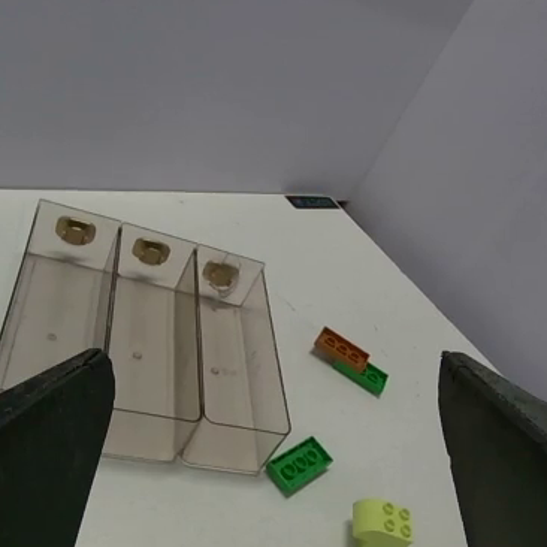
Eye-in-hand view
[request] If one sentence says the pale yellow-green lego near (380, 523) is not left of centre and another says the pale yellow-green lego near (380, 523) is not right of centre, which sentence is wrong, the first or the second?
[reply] the second
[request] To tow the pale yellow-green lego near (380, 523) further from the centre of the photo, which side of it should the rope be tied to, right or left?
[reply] right
